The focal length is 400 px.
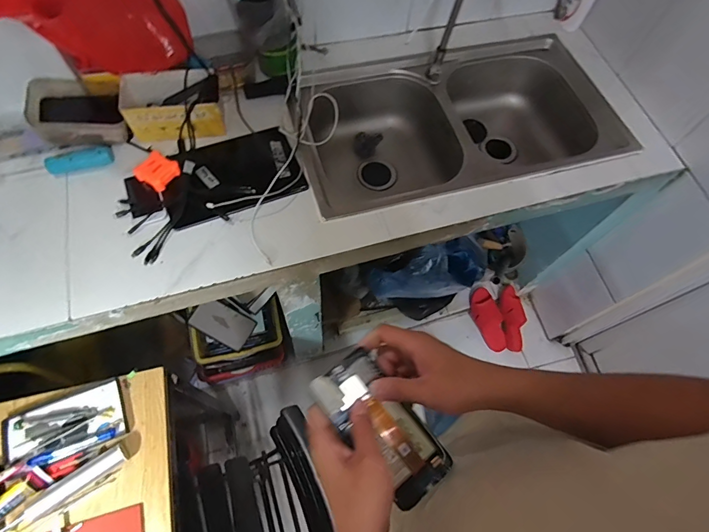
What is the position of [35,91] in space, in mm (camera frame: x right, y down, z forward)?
(-615, -337, 766)

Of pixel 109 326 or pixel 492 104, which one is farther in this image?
pixel 492 104

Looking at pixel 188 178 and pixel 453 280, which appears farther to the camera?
pixel 453 280

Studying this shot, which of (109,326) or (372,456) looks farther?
(109,326)

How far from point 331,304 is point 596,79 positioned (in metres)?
0.98

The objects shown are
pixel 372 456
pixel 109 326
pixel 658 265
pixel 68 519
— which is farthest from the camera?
pixel 658 265

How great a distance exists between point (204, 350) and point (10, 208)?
0.54 m

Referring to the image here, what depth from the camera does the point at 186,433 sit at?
1.10 metres

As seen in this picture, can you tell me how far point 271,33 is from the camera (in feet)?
2.69

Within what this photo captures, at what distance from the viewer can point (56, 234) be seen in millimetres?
762

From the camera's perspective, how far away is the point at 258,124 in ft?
2.91

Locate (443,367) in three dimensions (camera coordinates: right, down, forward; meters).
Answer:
(0.086, 0.098, 0.384)

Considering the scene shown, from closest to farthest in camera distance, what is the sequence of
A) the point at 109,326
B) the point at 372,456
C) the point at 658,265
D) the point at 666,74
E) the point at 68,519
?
the point at 372,456, the point at 68,519, the point at 109,326, the point at 658,265, the point at 666,74

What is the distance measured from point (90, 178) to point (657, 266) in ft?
4.62

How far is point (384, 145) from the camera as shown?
3.495 ft

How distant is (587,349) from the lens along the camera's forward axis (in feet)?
4.61

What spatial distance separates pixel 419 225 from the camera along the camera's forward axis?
32.33 inches

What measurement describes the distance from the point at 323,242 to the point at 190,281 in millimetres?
259

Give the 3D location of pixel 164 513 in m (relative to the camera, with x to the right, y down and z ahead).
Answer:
(-0.310, 0.403, 0.649)

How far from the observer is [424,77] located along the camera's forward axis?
0.98 m

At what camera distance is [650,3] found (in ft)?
3.62

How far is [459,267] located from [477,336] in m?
0.45

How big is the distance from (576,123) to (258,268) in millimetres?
866
